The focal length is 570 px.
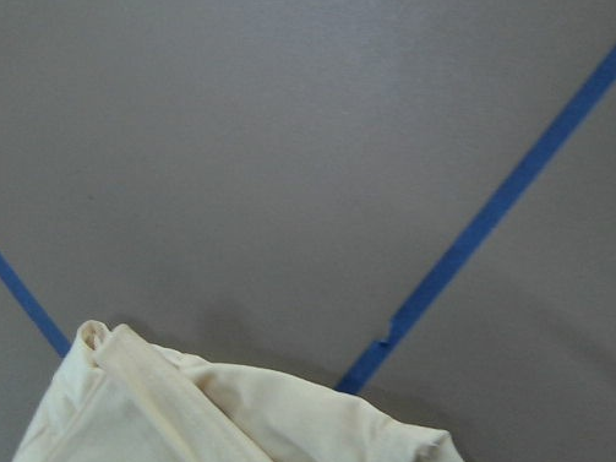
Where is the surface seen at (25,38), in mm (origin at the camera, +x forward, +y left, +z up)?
(385, 192, 131)

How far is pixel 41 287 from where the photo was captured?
1.138ft

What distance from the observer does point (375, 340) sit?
265 millimetres

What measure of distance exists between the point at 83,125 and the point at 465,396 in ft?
0.890

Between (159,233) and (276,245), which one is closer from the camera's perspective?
(276,245)

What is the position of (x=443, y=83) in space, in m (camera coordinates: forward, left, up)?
(0.274, -0.067, 0.072)

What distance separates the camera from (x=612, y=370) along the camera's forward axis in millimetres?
230

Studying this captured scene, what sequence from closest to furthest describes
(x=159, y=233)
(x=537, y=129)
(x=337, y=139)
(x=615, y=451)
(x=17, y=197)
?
(x=615, y=451), (x=537, y=129), (x=337, y=139), (x=159, y=233), (x=17, y=197)

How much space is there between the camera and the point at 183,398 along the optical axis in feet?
0.940

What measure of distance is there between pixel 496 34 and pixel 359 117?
0.252 ft

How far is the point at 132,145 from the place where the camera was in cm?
33.7

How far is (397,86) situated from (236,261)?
0.400 ft

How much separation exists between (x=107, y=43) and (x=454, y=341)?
276 mm

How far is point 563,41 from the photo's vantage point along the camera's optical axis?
0.841 feet

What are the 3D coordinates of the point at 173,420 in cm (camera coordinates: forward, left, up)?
(28.8, 6.7, -9.5)

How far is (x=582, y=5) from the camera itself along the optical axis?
256mm

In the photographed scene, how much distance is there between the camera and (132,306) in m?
0.319

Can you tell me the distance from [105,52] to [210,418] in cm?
23.2

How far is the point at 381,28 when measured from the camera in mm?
290

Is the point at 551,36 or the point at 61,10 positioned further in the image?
the point at 61,10

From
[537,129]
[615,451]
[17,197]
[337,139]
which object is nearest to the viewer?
[615,451]

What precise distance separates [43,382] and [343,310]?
18.9 centimetres

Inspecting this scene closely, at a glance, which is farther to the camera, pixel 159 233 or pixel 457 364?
pixel 159 233
